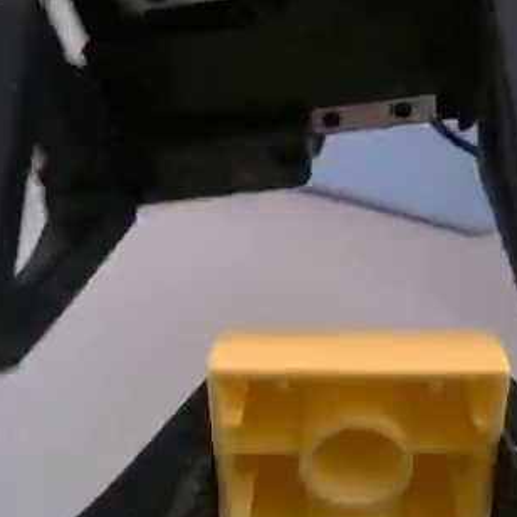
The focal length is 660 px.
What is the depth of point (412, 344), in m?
0.07
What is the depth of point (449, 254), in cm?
59.9
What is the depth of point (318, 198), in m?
0.62
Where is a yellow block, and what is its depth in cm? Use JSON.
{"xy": [360, 430], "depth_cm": 7.0}
